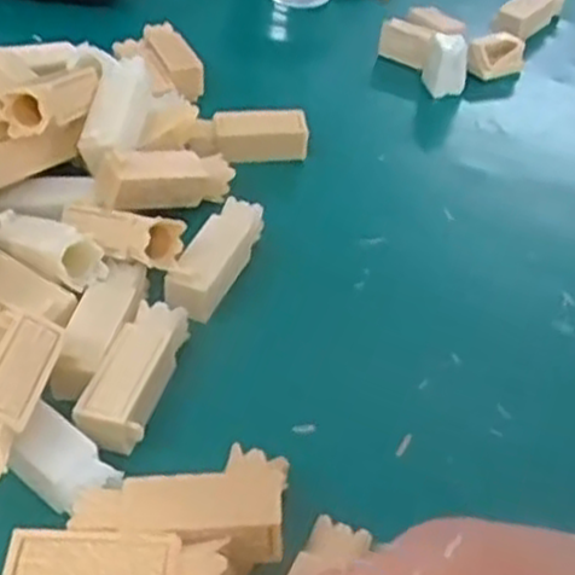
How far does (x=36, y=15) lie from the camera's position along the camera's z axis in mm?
599

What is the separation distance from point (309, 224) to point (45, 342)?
6.18 inches

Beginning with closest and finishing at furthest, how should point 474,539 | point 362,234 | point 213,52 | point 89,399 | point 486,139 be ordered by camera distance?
1. point 474,539
2. point 89,399
3. point 362,234
4. point 486,139
5. point 213,52

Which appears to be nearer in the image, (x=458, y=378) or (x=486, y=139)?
(x=458, y=378)

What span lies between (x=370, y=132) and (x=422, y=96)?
0.05 metres

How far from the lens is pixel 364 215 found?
1.412 ft

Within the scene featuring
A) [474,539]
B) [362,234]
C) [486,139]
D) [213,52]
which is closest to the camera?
[474,539]

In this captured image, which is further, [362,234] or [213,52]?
[213,52]

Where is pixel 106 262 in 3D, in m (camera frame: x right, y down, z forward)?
(-0.074, -0.010, 0.373)

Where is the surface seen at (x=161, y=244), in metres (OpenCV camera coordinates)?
(-0.053, -0.018, 0.380)

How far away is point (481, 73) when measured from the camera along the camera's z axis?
0.54 meters

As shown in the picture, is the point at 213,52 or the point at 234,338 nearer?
the point at 234,338

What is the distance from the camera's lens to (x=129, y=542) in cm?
26.1

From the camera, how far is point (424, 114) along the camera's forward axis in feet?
1.66

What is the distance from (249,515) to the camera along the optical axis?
269 mm

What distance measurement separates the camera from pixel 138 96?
1.424 feet

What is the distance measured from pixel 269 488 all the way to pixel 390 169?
0.22 meters

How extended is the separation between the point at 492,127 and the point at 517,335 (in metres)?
0.15

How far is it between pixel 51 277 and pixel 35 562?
139 mm

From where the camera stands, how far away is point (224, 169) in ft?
1.41

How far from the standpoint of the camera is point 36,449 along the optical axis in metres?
0.31

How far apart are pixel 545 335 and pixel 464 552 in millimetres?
230

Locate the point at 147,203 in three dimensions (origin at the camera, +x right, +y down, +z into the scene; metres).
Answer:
(-0.065, -0.039, 0.421)
